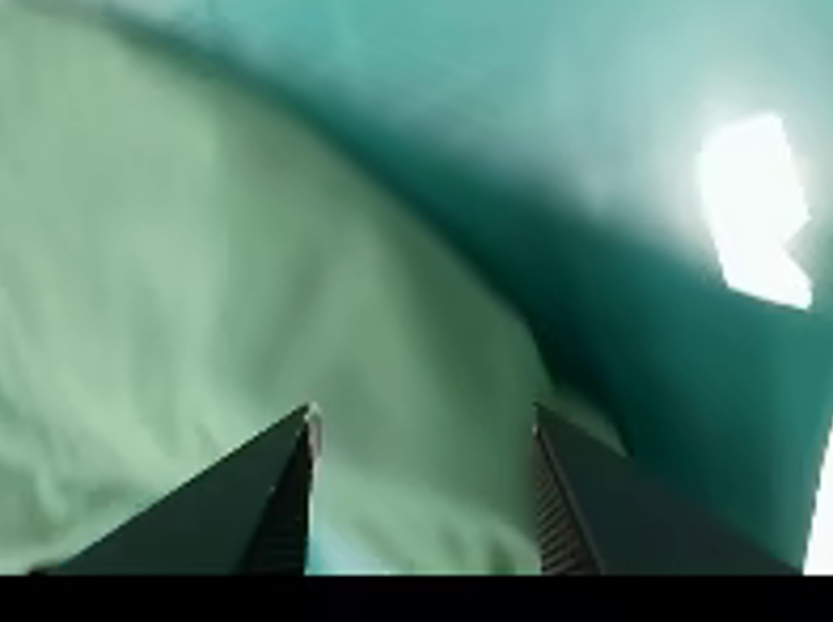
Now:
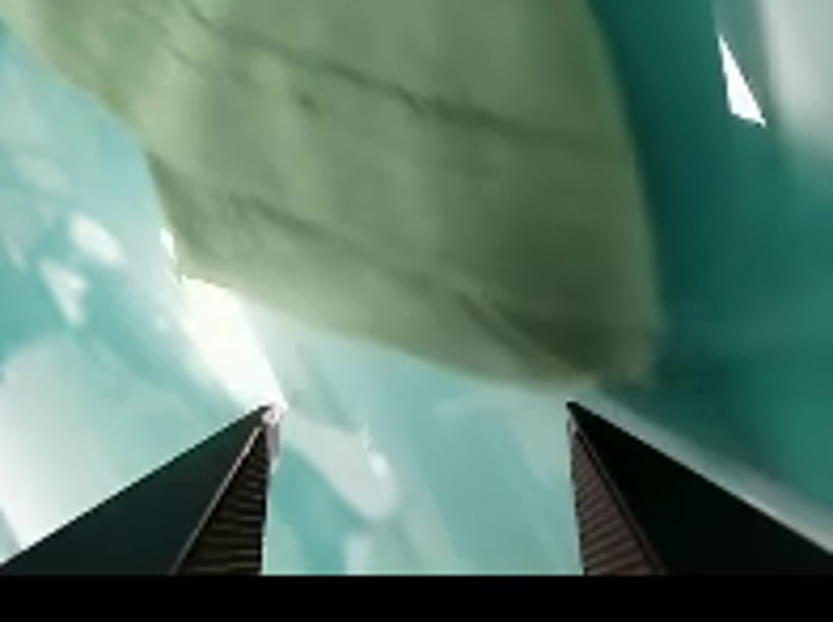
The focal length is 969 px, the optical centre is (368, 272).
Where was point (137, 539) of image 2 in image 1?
on the gripper
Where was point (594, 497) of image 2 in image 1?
on the gripper
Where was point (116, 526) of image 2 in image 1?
on the gripper
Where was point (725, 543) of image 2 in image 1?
on the gripper
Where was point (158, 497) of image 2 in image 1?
on the gripper
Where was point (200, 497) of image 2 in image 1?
on the gripper
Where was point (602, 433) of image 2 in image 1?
on the gripper
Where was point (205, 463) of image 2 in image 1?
on the gripper
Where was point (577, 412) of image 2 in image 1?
on the gripper
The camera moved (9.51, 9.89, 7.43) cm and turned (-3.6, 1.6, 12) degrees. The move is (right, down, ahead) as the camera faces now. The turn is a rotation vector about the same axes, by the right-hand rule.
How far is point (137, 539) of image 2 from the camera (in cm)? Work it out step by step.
In image 1: it moves with the camera, so can't triangulate
Depth ≈ 13.7 cm
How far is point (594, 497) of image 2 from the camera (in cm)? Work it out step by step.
In image 1: it moves with the camera, so can't triangulate
Depth ≈ 17.4 cm
